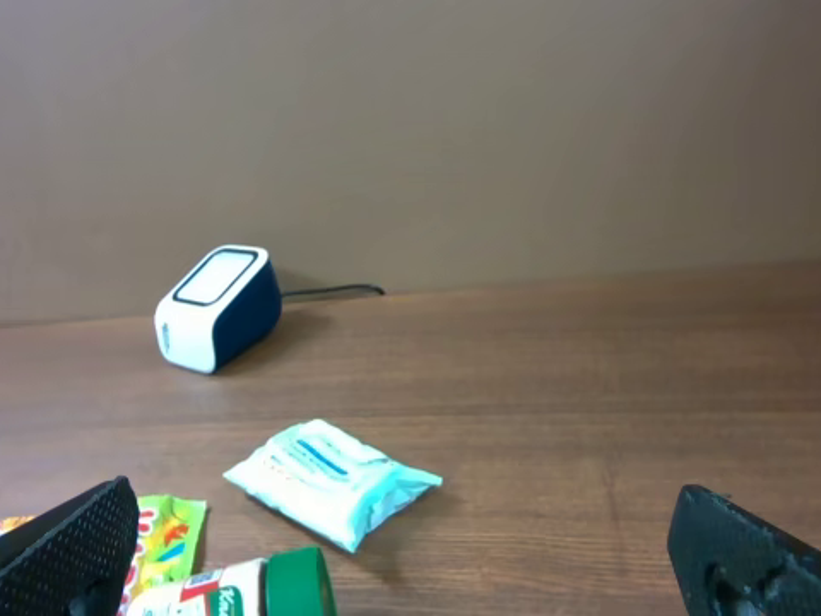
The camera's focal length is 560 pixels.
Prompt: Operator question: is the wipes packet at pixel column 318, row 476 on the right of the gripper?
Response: No.

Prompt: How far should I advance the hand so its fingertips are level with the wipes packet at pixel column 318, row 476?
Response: 19.9 cm.

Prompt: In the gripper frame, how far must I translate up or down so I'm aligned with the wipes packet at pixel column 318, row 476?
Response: Down: 16.9 cm.

